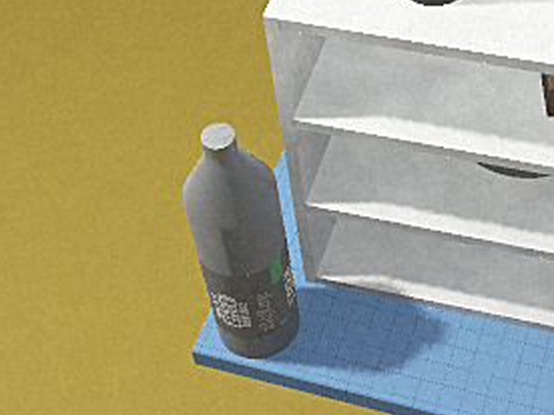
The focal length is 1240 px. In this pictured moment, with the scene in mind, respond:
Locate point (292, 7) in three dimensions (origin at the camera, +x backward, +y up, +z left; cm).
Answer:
(-104.4, 17.0, -1.2)

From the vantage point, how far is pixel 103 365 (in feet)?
7.841

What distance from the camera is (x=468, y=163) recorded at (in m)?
1.255

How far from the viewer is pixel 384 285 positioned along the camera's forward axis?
1.334 m

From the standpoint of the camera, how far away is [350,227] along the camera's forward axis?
1.385 metres

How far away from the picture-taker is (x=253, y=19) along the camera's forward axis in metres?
2.908

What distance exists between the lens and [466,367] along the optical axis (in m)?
1.279

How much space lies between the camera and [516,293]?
1.309m

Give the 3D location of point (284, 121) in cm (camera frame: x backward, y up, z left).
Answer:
(-114.8, 8.0, -0.6)

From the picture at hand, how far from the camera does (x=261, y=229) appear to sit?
1.147m

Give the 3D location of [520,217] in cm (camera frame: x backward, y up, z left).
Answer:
(-120.7, -1.1, -24.0)

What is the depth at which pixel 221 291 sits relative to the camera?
4.006 ft
